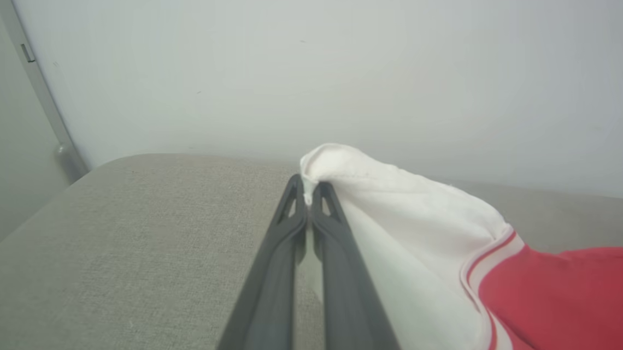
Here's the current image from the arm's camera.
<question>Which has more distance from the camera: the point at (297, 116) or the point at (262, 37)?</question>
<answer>I'd go with the point at (297, 116).</answer>
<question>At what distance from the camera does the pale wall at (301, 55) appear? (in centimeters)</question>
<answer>Roughly 50.2 centimeters.</answer>
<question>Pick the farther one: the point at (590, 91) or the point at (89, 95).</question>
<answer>The farther one is the point at (89, 95).</answer>
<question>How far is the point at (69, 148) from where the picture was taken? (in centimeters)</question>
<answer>66.9 centimeters or so.</answer>
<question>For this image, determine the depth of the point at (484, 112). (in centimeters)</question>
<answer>Around 53.3 centimeters.</answer>
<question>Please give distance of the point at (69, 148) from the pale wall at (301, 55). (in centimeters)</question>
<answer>Straight line: 63.0 centimeters.</answer>
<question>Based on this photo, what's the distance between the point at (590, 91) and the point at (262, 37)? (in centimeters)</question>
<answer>Roughly 65.6 centimeters.</answer>
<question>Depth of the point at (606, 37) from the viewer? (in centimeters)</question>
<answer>Its depth is about 43.1 centimeters.</answer>
